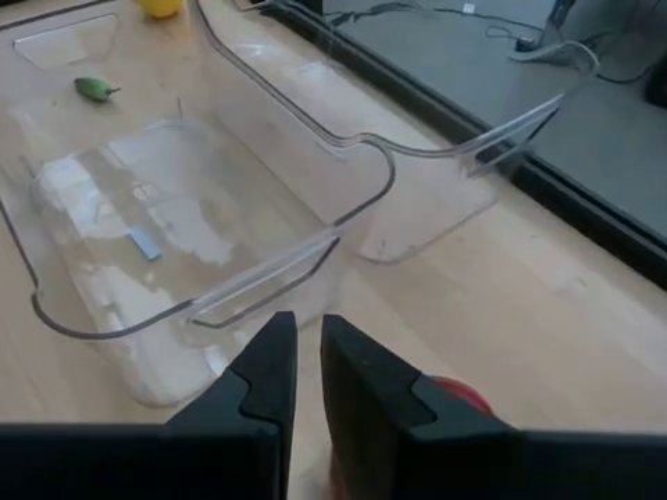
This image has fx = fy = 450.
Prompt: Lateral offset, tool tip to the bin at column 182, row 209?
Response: Left: 7.6 centimetres

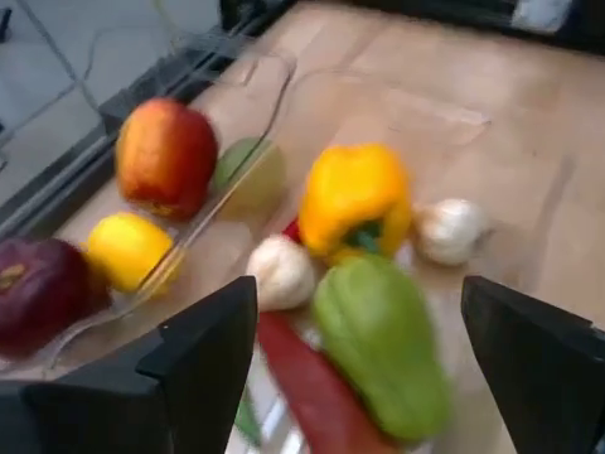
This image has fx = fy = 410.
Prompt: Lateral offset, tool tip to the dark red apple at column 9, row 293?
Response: Left: 17.1 centimetres

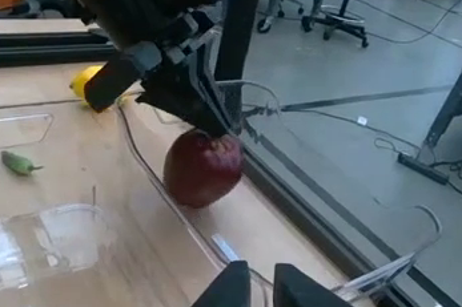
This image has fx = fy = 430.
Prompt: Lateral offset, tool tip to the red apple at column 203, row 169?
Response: Left: 2.8 centimetres

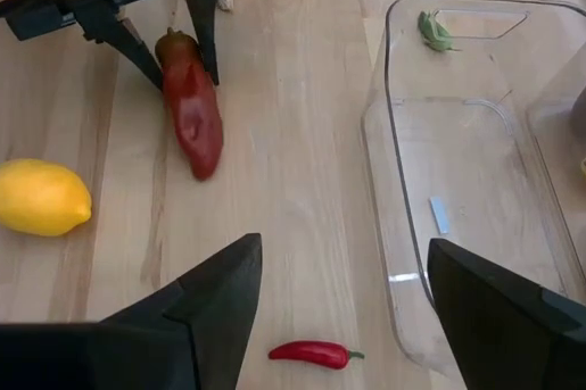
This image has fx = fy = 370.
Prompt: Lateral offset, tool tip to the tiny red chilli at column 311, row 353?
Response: Left: 1.3 centimetres

